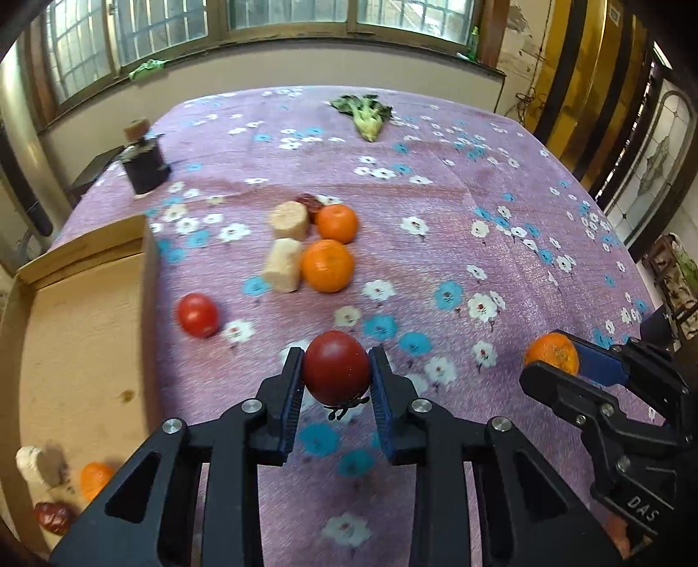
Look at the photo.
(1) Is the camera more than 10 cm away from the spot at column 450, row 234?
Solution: Yes
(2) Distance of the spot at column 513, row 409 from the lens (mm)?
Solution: 143 mm
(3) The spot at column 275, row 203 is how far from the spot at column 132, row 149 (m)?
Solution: 0.224 m
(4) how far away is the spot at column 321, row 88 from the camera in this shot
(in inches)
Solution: 19.2 in
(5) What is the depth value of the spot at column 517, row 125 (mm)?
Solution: 493 mm
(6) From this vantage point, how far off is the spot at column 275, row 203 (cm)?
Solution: 24.2 cm
